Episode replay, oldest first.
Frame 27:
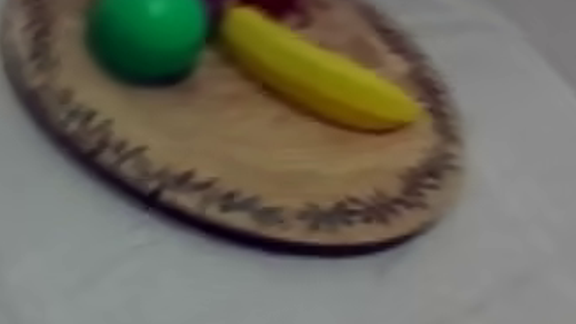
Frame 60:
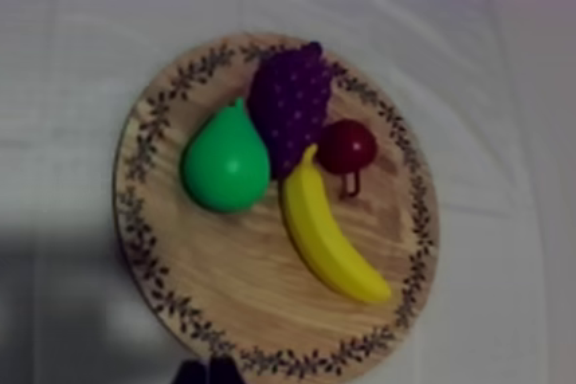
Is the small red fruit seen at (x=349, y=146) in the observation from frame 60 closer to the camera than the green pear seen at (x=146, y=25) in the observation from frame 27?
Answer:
no
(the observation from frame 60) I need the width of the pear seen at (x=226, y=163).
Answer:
6.6 cm
